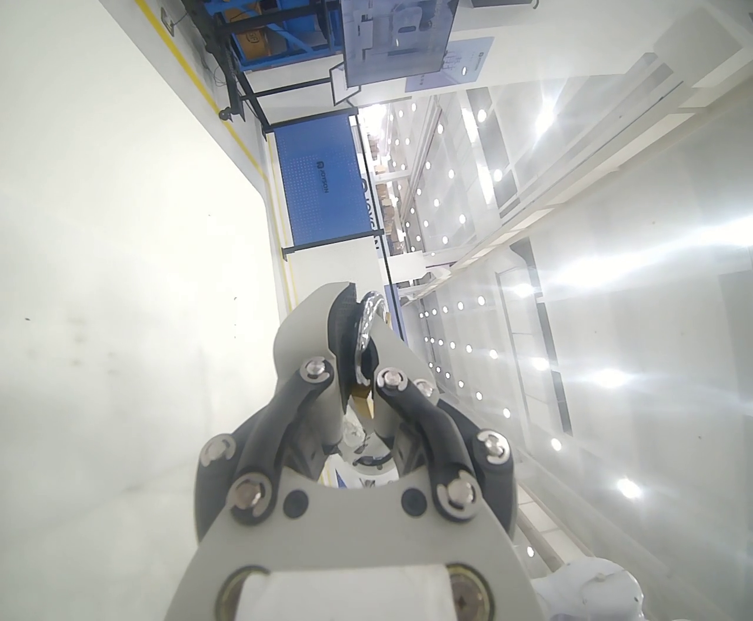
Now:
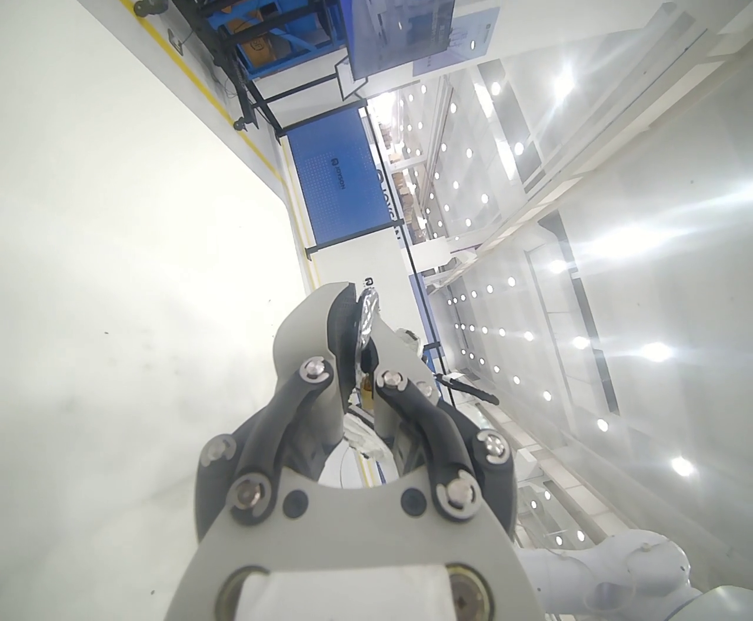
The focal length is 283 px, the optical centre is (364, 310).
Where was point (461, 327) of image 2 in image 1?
[430, 340]
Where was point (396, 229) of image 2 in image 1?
[376, 239]
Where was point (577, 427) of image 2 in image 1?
[533, 445]
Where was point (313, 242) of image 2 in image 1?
[290, 243]
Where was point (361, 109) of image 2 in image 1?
[351, 117]
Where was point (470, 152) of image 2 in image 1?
[453, 173]
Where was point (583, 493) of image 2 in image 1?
[535, 510]
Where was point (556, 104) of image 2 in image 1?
[535, 137]
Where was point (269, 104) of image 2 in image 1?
[259, 99]
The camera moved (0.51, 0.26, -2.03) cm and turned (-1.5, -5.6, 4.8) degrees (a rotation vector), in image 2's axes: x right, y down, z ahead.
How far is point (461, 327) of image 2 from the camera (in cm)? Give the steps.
Match in image 1: (430, 340)
Lens distortion: small
Corrected for the turn = (430, 340) rotated by (1.5, 5.6, -4.8) degrees = (462, 326)
Parallax in x = 462 − 461 = 1 px, too small to triangulate
Estimated depth ≈ 685.2 cm
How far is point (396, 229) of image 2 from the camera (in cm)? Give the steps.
Match in image 1: (376, 239)
Lens distortion: small
Corrected for the turn = (376, 239) rotated by (1.5, 5.6, -4.8) degrees = (398, 229)
Parallax in x = 398 − 396 = 2 px, too small to triangulate
Estimated depth ≈ 301.6 cm
